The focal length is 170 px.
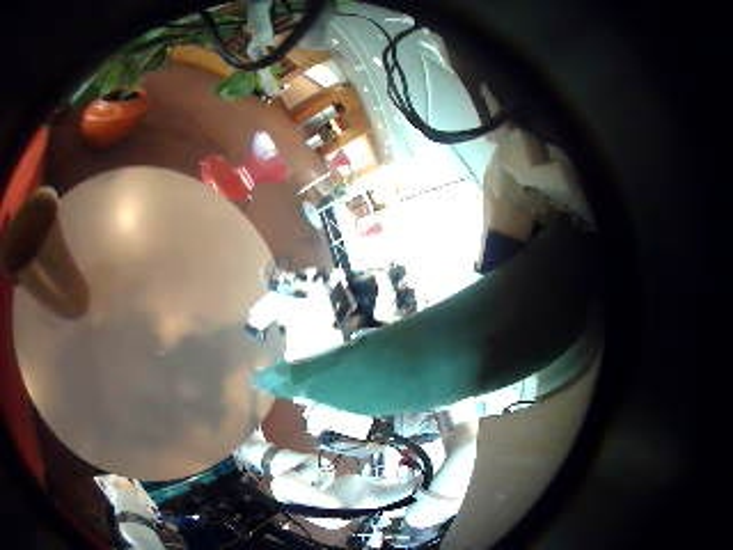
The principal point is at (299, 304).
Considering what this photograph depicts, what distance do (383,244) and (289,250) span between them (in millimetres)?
2189

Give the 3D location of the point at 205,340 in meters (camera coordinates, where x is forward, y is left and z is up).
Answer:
(0.418, 0.250, -0.095)

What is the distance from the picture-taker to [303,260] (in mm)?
2474

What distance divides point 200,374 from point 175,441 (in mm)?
185

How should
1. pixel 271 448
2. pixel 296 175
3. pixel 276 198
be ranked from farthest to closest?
pixel 296 175 → pixel 276 198 → pixel 271 448

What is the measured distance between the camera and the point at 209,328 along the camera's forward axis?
0.436 meters

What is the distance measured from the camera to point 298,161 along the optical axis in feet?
12.019

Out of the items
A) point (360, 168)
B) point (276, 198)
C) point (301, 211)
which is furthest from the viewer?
point (360, 168)

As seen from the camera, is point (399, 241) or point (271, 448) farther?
point (399, 241)

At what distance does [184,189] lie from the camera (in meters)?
0.424

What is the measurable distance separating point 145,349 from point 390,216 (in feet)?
12.905

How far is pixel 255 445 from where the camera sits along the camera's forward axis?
0.437 meters

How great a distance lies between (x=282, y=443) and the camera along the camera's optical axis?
1393 mm

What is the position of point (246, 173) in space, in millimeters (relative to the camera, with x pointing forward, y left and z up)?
(1134, 424, 1070)

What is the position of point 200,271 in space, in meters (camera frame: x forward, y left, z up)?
(0.446, 0.282, 0.096)

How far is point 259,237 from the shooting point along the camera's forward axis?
67.1cm

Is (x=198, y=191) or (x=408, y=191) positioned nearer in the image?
(x=198, y=191)

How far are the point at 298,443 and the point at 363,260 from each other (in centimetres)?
321.3

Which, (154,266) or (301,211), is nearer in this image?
(154,266)

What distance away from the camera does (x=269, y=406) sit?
51.2cm

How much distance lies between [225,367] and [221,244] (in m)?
0.388

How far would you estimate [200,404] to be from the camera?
35.8cm

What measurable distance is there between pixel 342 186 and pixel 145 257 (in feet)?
13.499
